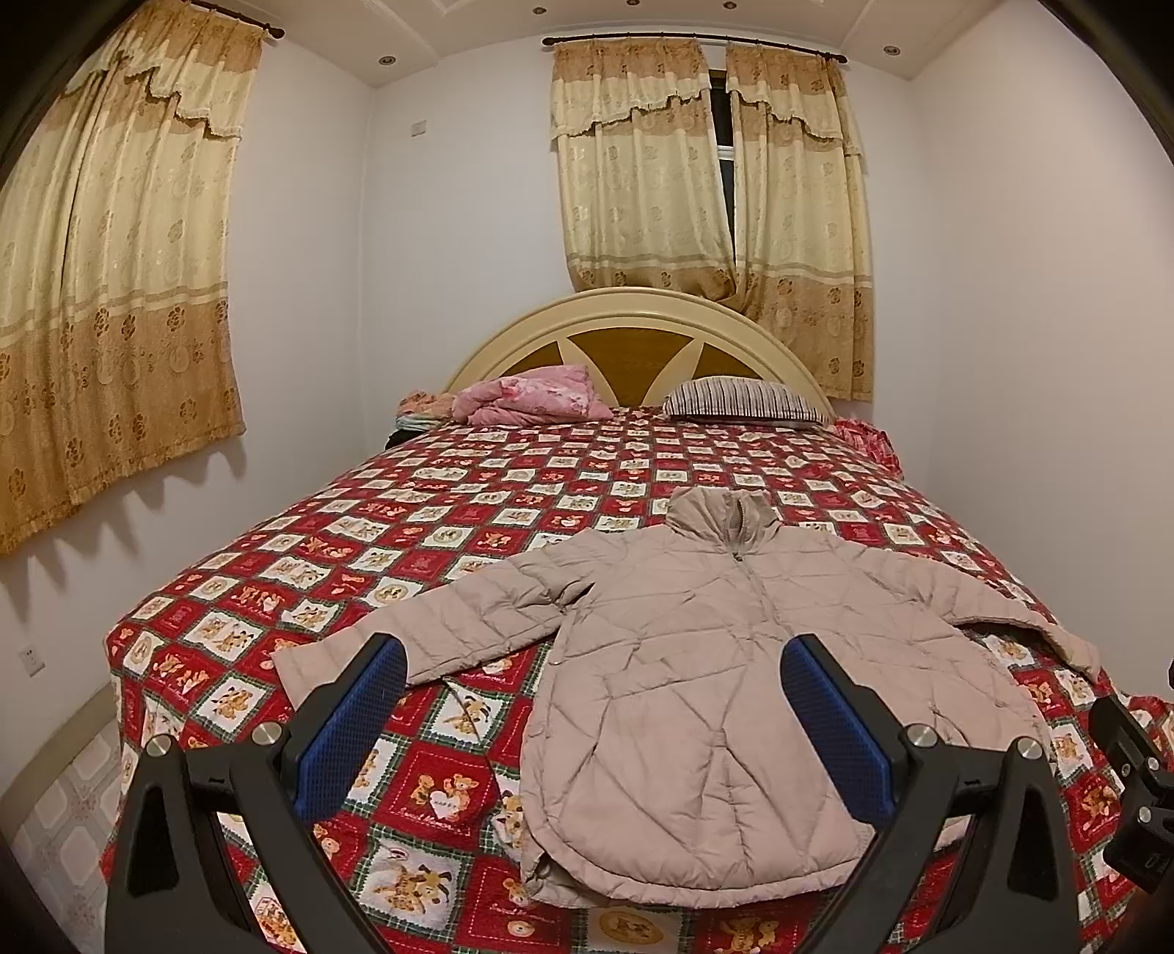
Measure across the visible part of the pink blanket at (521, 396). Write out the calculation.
Real size ≈ 56.3 cm
Edges: (453, 402), (595, 391)
Size in pixels = sqrt((595 - 453)^2 + (402 - 391)^2) = 142 px
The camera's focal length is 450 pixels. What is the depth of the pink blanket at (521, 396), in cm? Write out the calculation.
Depth = focal length * real size / size in pixels = 450 * 56.3 / 142 = 178.4 cm
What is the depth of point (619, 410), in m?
1.862
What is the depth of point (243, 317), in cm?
131.8
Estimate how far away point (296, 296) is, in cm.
160.5
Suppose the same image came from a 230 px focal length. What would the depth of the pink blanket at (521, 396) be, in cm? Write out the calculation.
Depth = focal length * real size / size in pixels = 230 * 56.3 / 142 = 91.2 cm
